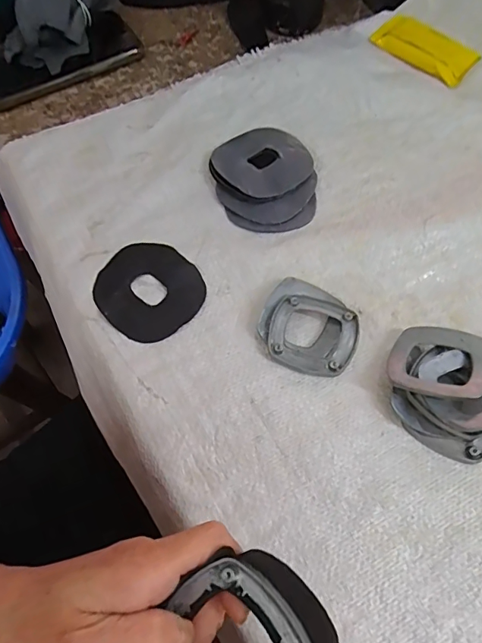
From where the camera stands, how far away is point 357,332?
325 millimetres

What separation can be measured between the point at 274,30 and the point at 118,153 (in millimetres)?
235

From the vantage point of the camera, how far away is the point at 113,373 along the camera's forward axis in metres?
0.32

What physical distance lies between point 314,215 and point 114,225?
167mm

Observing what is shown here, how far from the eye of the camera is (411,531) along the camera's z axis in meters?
0.27

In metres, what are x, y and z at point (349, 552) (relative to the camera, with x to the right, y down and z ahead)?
(0.066, 0.141, 0.265)

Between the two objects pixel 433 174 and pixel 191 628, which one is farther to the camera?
pixel 433 174

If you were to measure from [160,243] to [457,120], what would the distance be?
301mm

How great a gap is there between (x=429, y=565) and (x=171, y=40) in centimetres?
55.3

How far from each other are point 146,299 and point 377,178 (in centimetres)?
22.8

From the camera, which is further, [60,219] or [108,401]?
[60,219]

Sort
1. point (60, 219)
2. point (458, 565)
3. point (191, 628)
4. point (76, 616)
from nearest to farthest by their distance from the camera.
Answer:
1. point (76, 616)
2. point (191, 628)
3. point (458, 565)
4. point (60, 219)

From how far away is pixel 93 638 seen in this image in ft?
0.53

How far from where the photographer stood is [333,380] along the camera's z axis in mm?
316

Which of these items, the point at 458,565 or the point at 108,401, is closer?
the point at 458,565

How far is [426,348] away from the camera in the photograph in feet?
1.03

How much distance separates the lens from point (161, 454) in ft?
0.95

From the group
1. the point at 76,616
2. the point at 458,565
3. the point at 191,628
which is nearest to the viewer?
the point at 76,616

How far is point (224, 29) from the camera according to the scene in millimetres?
520

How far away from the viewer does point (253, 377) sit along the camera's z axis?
1.040 feet

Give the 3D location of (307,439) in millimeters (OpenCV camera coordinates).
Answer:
(44, 79, 297)

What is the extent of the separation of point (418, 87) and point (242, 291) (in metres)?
0.29

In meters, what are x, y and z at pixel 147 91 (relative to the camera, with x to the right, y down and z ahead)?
(-0.094, -0.229, 0.468)
